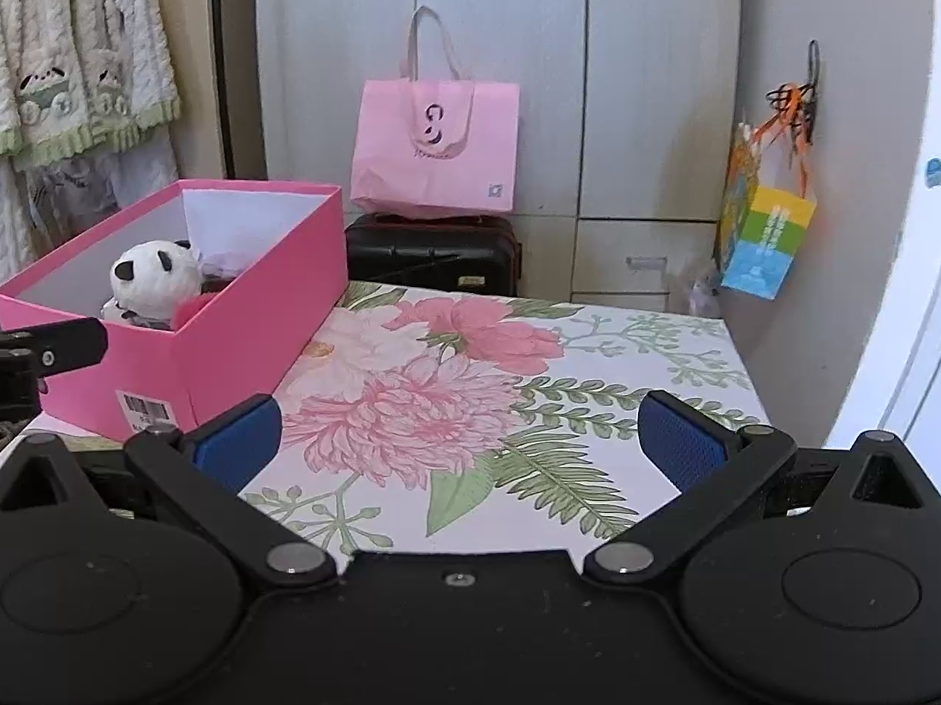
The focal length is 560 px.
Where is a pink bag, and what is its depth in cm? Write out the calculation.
Location: (435, 146)
Edges: (360, 107), (518, 119)
Apparent size = sqrt((518 - 360)^2 + (119 - 107)^2) = 158 px
True size: about 31.0 cm
Depth = focal length * true size / apparent size = 560 * 31.0 / 158 = 109.9 cm
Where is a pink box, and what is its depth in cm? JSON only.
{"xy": [141, 384], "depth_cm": 30.0}
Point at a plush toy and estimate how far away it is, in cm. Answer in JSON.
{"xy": [153, 277], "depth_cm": 40.5}
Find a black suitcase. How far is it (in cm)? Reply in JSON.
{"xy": [472, 253], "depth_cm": 101.1}
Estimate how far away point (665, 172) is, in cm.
115.0
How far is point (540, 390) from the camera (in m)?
0.421
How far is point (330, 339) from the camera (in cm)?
48.4
